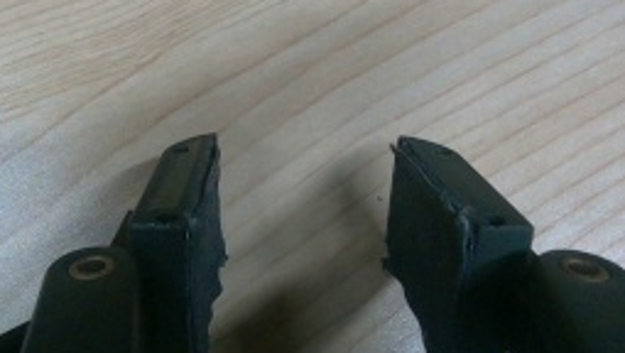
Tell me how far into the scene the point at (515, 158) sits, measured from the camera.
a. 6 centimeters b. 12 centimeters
b. 12 centimeters
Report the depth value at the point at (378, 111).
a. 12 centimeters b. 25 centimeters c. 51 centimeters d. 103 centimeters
a. 12 centimeters
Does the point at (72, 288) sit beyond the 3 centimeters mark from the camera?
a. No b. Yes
b. Yes
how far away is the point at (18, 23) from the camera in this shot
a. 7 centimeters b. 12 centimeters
b. 12 centimeters
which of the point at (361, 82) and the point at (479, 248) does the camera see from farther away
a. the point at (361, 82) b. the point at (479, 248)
a. the point at (361, 82)
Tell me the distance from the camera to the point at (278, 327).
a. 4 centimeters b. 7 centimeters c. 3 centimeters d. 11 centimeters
d. 11 centimeters
